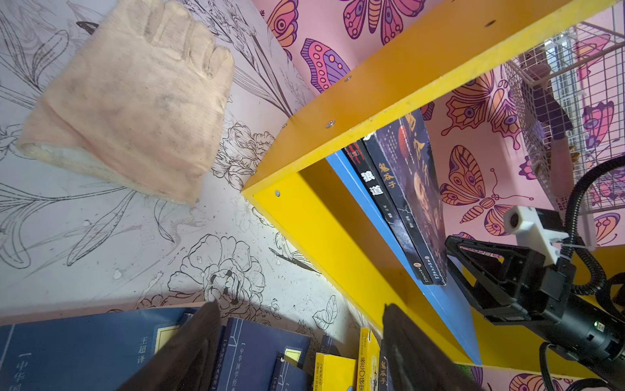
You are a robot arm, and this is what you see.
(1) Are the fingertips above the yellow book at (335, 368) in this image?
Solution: Yes
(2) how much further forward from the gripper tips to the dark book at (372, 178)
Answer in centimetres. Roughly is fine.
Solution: 14 cm
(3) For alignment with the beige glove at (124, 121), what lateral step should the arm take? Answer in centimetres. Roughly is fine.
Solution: 16 cm to the left
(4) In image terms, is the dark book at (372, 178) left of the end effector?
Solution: No
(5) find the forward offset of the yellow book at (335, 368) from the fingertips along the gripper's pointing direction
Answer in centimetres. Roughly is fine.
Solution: 8 cm
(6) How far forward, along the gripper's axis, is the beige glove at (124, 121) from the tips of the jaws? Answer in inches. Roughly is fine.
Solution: 6 in
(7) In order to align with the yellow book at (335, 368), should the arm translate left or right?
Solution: Right
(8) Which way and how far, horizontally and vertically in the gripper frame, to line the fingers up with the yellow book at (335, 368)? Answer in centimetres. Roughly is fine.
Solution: 4 cm to the right and 21 cm down
